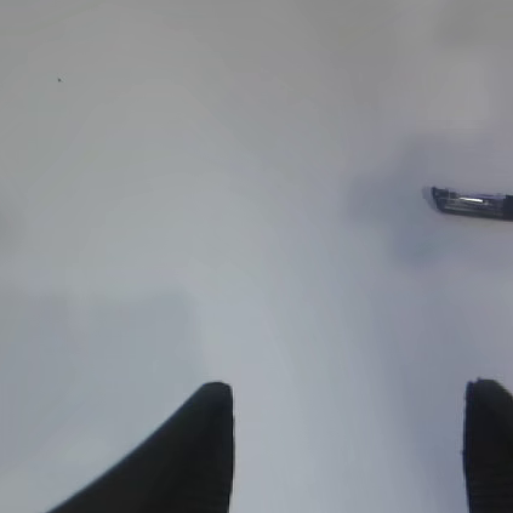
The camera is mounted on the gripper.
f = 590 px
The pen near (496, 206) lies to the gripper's right.
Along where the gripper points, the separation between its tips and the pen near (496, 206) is 201mm.
